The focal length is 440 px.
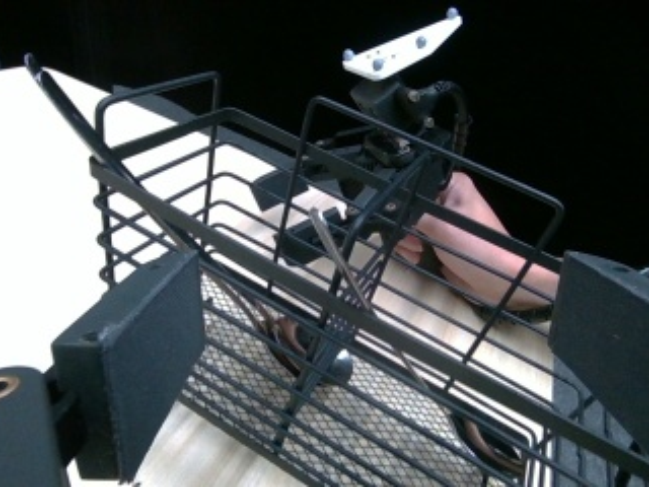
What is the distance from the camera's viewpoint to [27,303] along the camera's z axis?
0.256m

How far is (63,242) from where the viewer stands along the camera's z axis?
29.8 cm

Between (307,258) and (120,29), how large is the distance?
1.619m

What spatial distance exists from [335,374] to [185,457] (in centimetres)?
8.0

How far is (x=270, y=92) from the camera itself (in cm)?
139.4

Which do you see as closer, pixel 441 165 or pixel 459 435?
pixel 459 435

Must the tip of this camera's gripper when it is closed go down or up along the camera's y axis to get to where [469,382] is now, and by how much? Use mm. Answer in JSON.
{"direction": "down", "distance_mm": 29}

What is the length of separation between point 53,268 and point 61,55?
1434 mm

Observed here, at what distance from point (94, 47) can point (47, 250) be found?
1393mm

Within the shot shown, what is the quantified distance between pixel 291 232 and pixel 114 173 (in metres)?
0.114

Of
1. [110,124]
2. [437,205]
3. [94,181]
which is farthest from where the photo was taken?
[110,124]

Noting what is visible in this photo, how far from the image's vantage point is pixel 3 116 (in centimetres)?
40.8

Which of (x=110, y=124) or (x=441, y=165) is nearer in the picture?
(x=441, y=165)

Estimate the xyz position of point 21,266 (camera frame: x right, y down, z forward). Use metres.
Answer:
(-0.187, 0.014, 0.276)

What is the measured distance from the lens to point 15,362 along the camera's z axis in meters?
0.226

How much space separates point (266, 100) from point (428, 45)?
4.016 feet

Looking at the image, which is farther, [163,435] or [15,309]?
[15,309]

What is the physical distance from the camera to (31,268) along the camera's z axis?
0.276 m

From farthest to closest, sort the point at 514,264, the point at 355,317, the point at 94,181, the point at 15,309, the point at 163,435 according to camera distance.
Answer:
the point at 94,181 → the point at 514,264 → the point at 15,309 → the point at 163,435 → the point at 355,317

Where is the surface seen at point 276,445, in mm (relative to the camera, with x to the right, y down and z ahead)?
(-20, 85, 185)

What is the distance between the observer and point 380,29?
1.132 meters

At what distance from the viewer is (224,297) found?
28.9cm

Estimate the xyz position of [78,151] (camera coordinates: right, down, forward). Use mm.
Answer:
(-214, -80, 388)

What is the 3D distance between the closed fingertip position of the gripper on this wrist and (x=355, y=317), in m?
0.017

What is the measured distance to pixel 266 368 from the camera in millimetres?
253

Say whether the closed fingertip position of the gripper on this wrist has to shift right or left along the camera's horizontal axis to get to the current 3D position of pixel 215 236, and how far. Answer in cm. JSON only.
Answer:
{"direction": "left", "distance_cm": 4.6}

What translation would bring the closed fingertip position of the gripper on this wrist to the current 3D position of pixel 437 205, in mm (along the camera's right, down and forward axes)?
(34, -23, 69)
